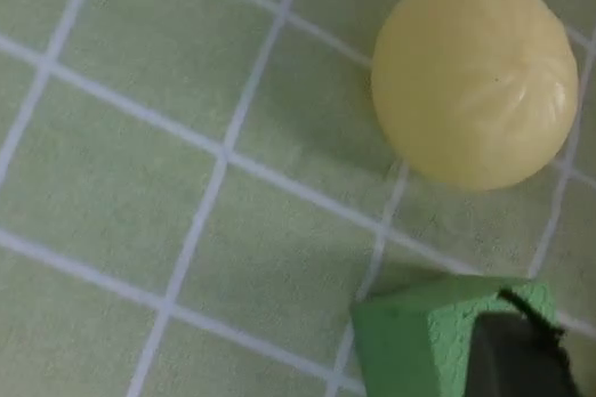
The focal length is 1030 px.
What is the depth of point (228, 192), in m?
0.250
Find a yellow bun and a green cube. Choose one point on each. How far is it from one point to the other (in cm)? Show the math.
Yellow bun: at (473, 77), depth ≈ 24.7 cm
Green cube: at (412, 322), depth ≈ 23.3 cm
Offset across the image ≈ 5.9 cm
Depth offset = 24.7 - 23.3 = 1.4 cm
Distance = √(offset across the image² + depth offset²) = √(5.9² + 1.4²) = 6.1 cm
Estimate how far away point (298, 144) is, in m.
0.260
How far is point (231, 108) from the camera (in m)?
0.254
